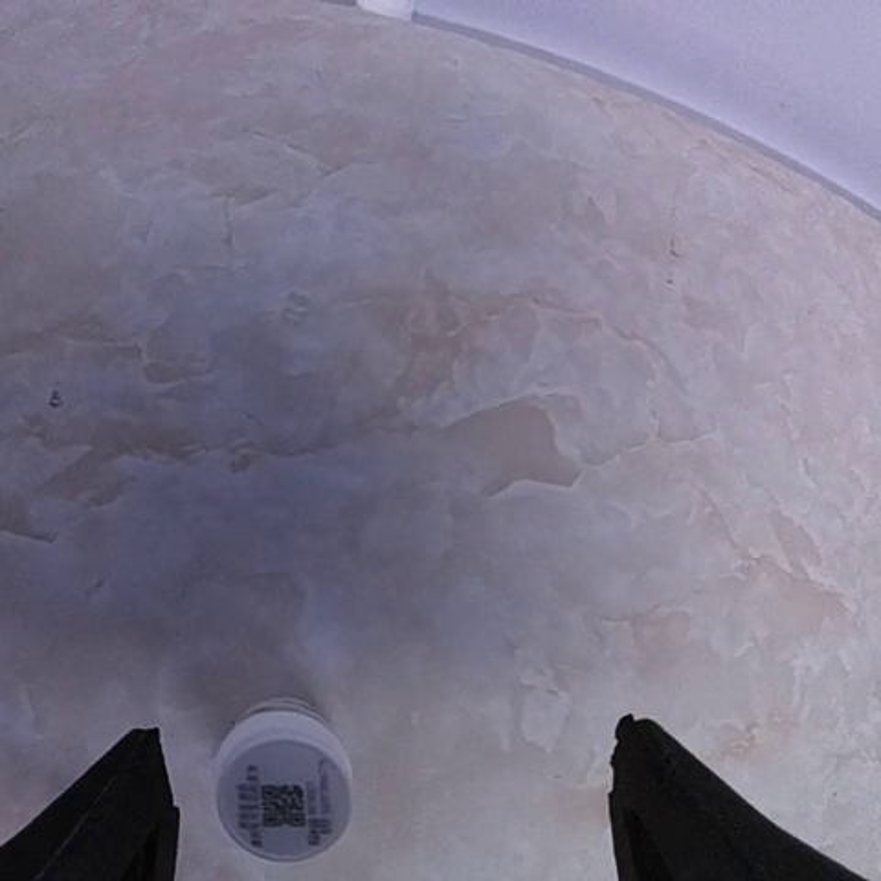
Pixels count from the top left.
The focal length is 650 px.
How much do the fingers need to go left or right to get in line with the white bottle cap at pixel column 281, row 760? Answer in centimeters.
2.0cm to the left

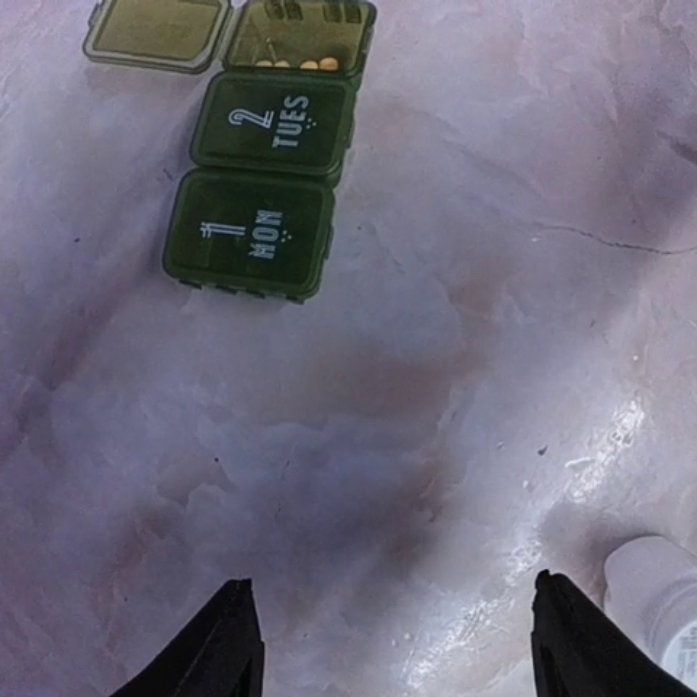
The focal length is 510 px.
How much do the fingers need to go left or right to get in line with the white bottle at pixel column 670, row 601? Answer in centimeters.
6.4cm to the right

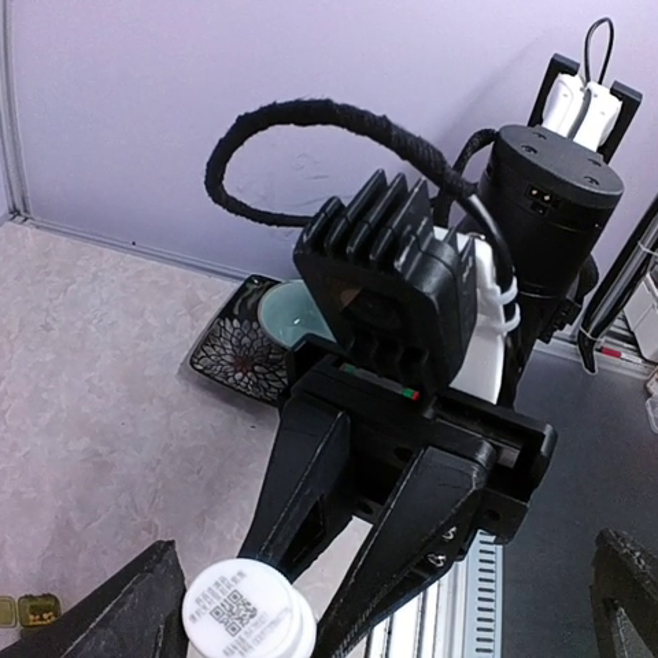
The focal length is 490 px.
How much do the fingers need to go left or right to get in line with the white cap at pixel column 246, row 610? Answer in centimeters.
2.9cm to the left

